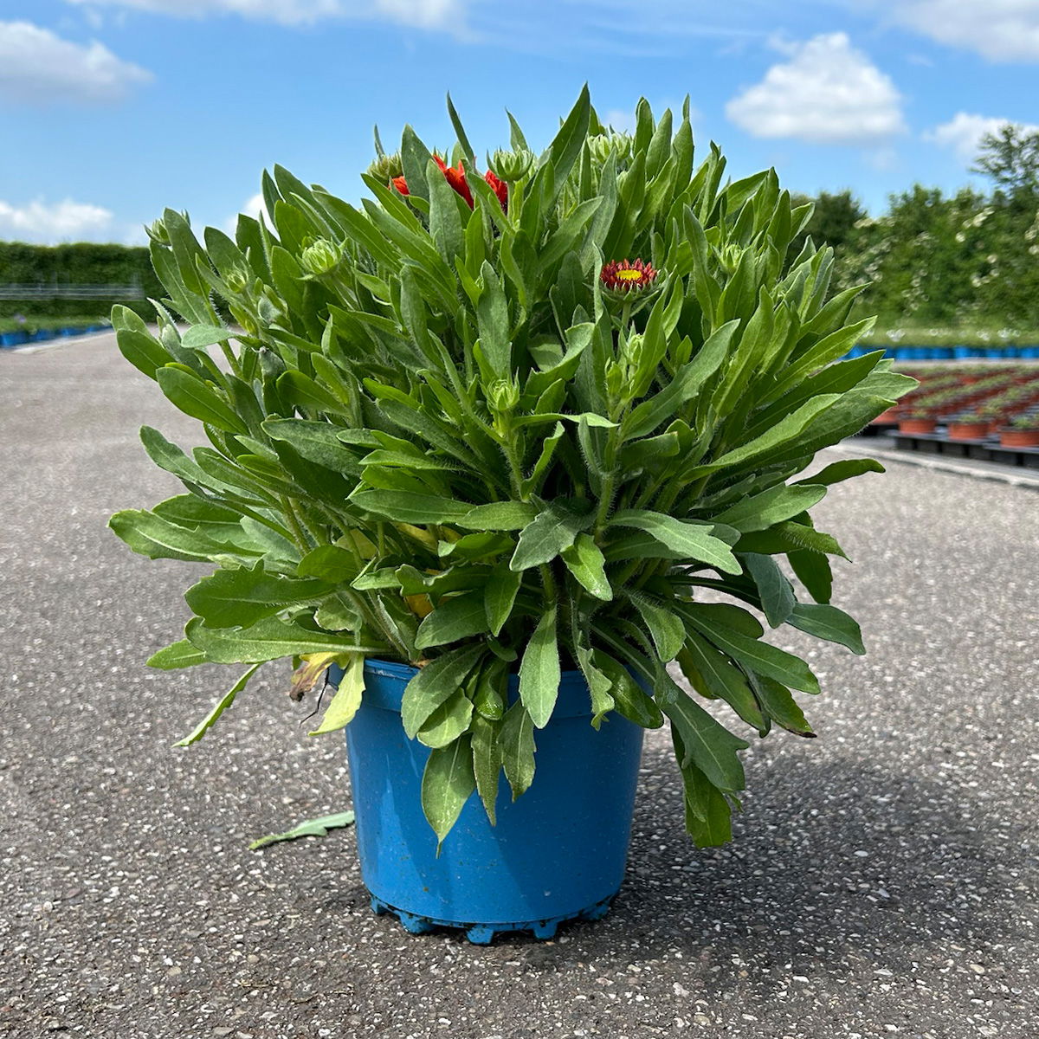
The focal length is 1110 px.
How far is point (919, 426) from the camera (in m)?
8.711
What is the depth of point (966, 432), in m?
8.219
